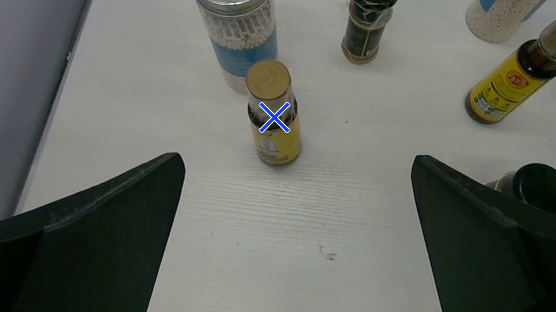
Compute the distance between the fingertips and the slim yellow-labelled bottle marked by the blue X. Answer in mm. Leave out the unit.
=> 119
